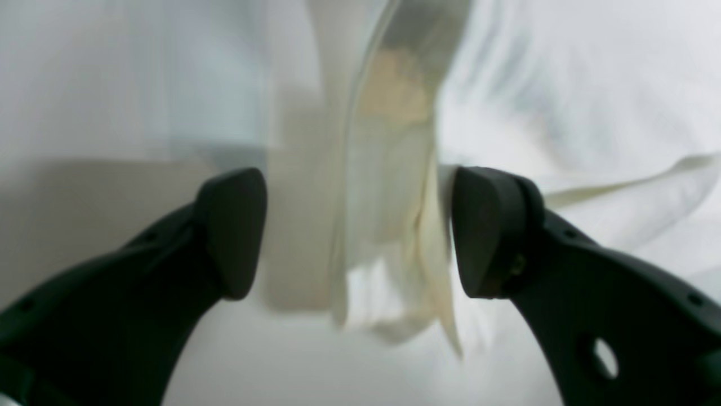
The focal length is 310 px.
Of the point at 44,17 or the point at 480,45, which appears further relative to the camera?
the point at 480,45

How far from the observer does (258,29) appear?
123mm

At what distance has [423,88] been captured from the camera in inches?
5.62

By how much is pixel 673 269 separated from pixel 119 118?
340 mm

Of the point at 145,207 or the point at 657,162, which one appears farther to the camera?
the point at 657,162

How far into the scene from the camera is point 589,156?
0.182 m

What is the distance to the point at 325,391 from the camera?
0.154 m

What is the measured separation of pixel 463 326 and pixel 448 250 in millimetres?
50

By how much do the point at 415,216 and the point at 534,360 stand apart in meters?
0.129

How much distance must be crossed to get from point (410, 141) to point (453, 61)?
1.76 inches

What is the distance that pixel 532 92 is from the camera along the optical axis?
0.164 metres

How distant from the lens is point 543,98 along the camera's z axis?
0.547 ft

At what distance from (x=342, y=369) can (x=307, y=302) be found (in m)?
0.042

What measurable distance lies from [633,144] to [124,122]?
10.65 inches

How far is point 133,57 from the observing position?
0.111 metres

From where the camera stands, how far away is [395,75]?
13.8cm

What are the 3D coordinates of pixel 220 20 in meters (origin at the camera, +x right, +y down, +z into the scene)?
(-0.057, -0.072, 0.118)

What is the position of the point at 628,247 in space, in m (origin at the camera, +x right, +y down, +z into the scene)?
(0.173, 0.027, 0.201)

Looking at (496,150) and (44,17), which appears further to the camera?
(496,150)

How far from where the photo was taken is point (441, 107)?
14.8 centimetres

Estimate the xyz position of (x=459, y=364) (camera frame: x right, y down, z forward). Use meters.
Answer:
(0.054, 0.091, 0.176)
